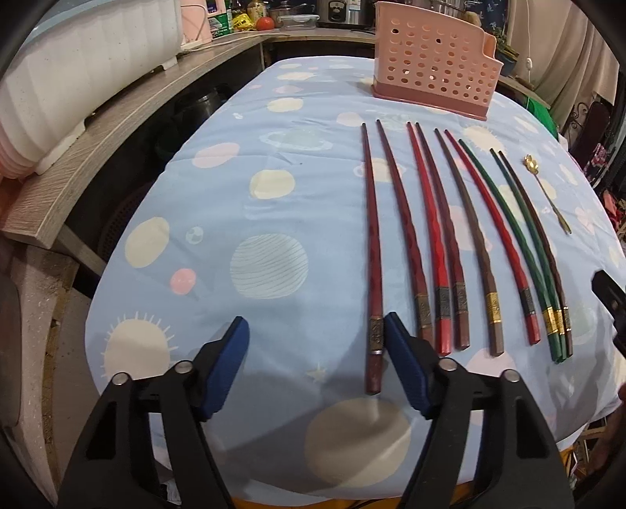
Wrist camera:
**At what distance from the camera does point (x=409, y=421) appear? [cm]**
9.2 cm from the camera.

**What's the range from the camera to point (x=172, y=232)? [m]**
0.158 m, roughly.

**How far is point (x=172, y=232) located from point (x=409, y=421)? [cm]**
Around 19.5 cm.

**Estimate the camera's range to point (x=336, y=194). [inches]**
Around 6.7 in.

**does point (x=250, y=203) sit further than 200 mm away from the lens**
nope

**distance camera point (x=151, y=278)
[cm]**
It's about 13.8 cm away.

